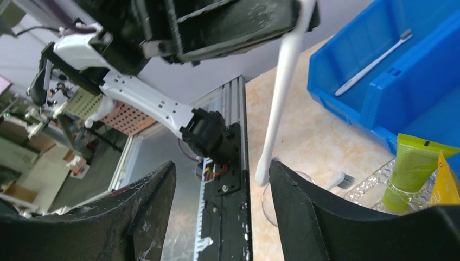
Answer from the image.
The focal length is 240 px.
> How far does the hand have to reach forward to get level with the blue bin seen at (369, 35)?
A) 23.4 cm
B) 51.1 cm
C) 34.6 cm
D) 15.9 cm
C)
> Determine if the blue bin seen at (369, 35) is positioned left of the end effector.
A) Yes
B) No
B)
